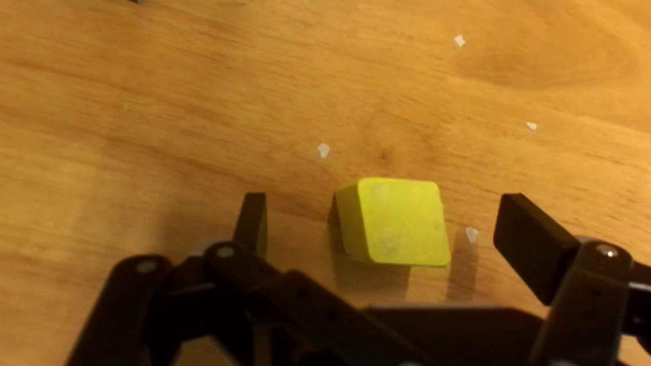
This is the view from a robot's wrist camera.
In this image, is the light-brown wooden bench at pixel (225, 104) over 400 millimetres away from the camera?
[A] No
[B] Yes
A
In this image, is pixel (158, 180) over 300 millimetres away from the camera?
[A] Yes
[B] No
B
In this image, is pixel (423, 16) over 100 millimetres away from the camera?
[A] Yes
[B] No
A
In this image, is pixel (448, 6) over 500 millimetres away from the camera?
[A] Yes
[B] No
B
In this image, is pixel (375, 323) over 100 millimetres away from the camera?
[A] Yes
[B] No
B
